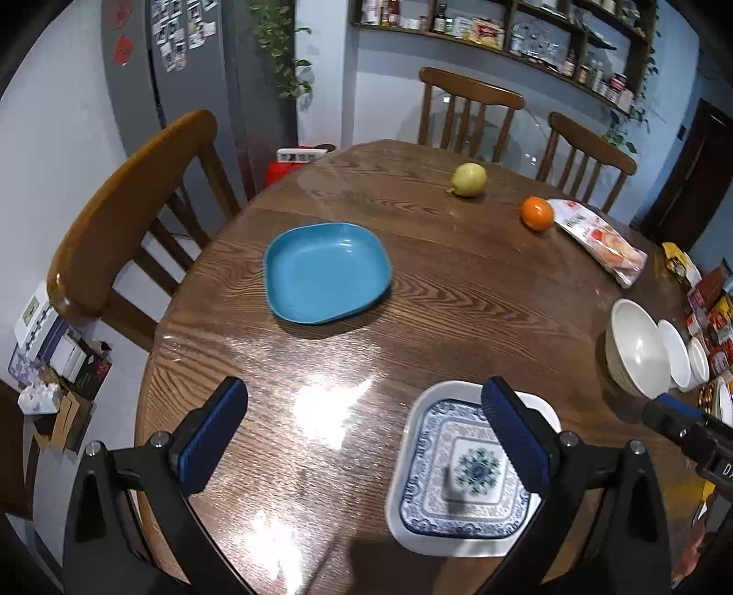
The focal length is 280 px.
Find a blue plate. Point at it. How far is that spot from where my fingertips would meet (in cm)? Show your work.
Where the fingertips would meet: pixel (368, 373), depth: about 13.1 cm
Blue plate: pixel (328, 273), depth: about 31.2 cm
Ahead = object depth - fingertip depth = 31.2 - 13.1 = 18.1 cm
Right of the fingertips: about -4.5 cm
Down from the fingertips: about -6.5 cm
Total distance = sqrt(ahead^2 + right^2 + down^2) = sqrt(18.1^2 + (-4.5)^2 + (-6.5)^2) = 19.8 cm
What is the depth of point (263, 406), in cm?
22.5
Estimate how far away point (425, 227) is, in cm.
38.1
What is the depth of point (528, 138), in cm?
106.7
